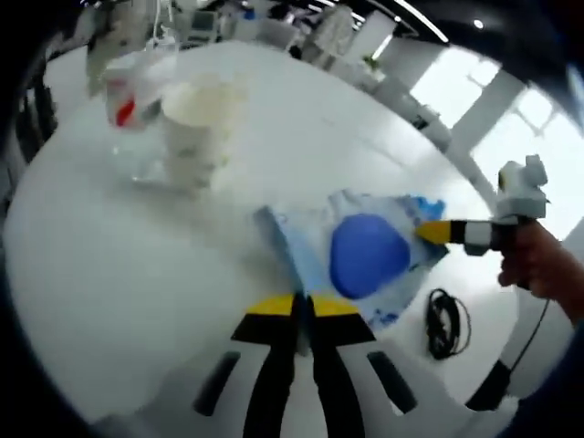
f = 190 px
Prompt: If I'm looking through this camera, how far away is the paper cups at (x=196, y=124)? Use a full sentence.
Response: The paper cups at (x=196, y=124) has a depth from the camera of 0.095 m.

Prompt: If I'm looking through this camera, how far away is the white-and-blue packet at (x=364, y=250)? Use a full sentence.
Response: The white-and-blue packet at (x=364, y=250) has a depth from the camera of 0.176 m.

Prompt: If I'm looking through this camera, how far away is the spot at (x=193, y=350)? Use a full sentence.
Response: The spot at (x=193, y=350) has a depth from the camera of 0.091 m.

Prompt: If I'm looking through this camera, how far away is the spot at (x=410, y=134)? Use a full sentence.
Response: The spot at (x=410, y=134) has a depth from the camera of 0.693 m.

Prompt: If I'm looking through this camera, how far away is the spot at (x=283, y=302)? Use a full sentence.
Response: The spot at (x=283, y=302) has a depth from the camera of 0.099 m.

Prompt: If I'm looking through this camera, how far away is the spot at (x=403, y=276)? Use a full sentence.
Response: The spot at (x=403, y=276) has a depth from the camera of 0.183 m.

